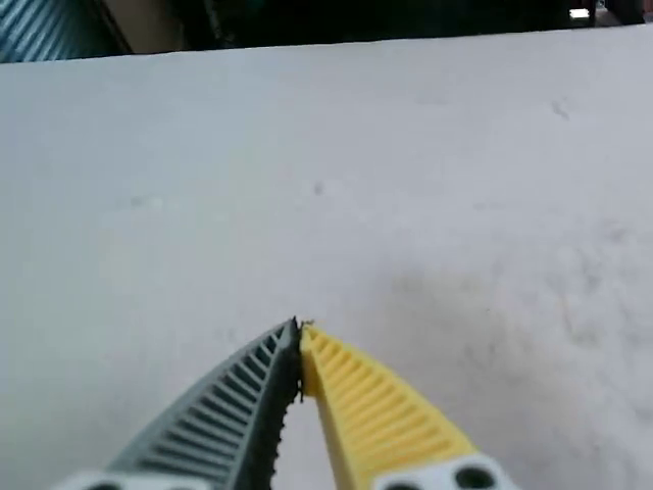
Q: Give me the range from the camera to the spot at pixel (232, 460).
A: 83 mm
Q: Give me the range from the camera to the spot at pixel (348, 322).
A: 278 mm
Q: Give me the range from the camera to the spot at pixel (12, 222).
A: 359 mm
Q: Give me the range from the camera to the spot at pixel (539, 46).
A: 427 mm
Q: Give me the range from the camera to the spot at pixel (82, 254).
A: 330 mm
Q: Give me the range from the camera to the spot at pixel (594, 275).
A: 281 mm
